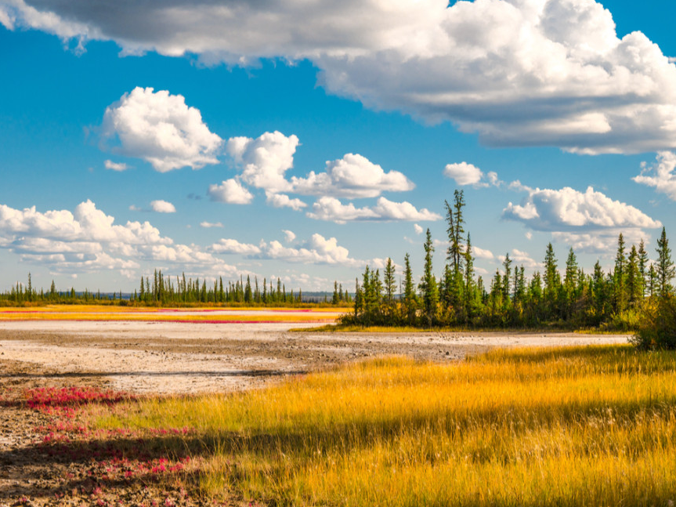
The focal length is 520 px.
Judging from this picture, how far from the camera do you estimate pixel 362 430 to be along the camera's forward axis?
9851mm

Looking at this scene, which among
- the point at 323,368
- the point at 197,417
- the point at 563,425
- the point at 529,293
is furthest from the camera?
the point at 529,293

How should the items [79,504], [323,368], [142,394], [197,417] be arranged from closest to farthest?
[79,504]
[197,417]
[142,394]
[323,368]

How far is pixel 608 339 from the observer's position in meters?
34.3

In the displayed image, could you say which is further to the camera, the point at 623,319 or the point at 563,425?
the point at 623,319

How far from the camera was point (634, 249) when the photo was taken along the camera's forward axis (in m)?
60.2

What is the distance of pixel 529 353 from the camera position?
877 inches

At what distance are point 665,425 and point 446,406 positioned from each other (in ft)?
13.0

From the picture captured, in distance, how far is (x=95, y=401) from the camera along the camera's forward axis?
14690 millimetres

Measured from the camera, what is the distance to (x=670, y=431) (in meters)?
7.53

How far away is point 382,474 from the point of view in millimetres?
7075

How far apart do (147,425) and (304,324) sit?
158 ft

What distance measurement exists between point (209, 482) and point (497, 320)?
50.5m

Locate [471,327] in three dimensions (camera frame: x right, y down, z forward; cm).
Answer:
(1362, 755, 5300)

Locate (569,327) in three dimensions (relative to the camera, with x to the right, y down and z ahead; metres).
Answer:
(22.70, 7.25, 50.86)

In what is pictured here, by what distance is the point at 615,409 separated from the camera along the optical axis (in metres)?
9.56

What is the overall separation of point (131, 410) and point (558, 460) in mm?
10263

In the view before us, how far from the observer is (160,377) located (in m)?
19.8

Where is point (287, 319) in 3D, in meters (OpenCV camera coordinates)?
(-6.87, 8.93, 70.23)

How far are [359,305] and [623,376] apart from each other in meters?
42.5

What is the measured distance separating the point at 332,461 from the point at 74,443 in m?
5.56

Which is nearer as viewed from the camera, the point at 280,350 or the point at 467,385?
the point at 467,385

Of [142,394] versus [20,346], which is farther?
[20,346]
